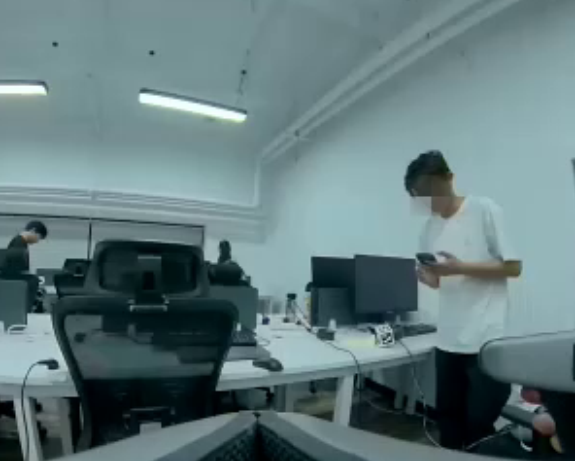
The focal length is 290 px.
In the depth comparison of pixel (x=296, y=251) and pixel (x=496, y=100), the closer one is pixel (x=496, y=100).
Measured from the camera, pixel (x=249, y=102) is 3.84 meters away.
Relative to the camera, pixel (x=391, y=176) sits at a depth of 2.66 meters.
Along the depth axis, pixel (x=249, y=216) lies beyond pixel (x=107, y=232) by 0.80 meters.
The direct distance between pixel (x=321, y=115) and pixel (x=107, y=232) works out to 3.27 meters.
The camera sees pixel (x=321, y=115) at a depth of 3.24 meters.
